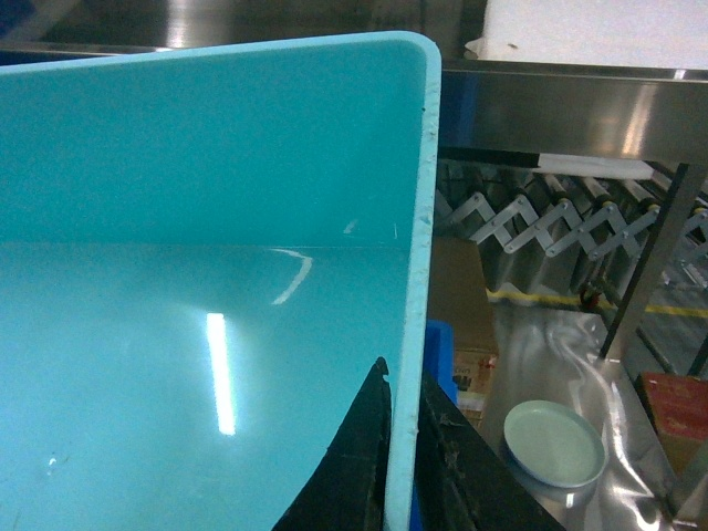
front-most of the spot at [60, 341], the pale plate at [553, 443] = The spot at [60, 341].
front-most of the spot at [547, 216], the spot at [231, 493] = The spot at [231, 493].
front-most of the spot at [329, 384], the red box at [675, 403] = The spot at [329, 384].
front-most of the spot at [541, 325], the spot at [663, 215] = The spot at [663, 215].
